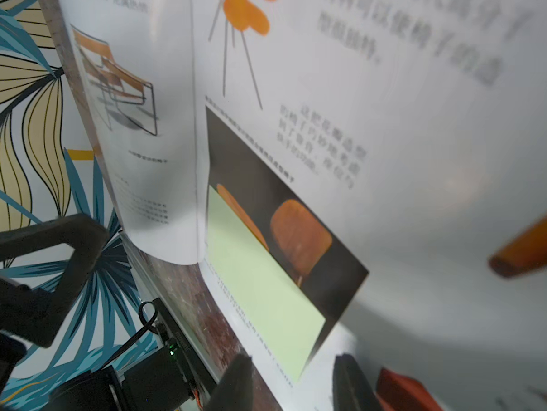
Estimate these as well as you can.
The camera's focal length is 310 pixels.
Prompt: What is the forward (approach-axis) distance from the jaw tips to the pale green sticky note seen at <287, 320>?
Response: About 27mm

